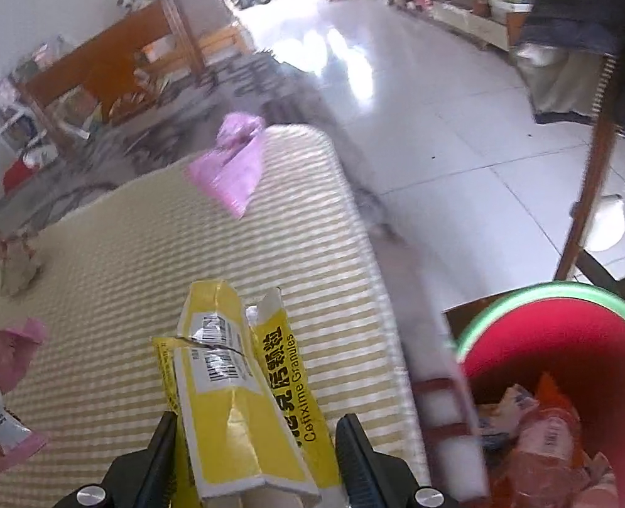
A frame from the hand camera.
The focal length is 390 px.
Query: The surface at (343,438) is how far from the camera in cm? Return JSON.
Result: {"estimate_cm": 9.7}
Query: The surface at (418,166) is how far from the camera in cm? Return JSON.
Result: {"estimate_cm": 154.7}
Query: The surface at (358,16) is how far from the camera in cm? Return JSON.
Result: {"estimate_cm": 329.5}
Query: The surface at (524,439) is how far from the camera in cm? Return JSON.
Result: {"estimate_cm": 28.1}
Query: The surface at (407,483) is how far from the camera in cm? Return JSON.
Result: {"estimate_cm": 7.7}
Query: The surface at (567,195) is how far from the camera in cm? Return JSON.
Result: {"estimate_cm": 125.8}
